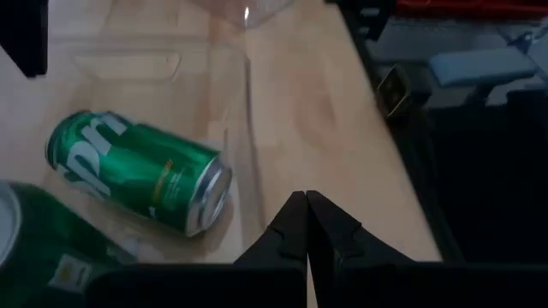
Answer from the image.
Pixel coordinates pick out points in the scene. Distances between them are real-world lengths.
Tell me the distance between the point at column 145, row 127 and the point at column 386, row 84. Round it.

Roughly 25 cm.

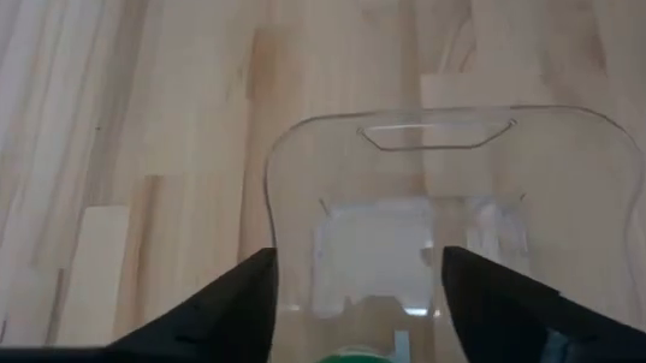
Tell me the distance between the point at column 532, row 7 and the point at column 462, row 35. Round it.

Roughly 6 cm.

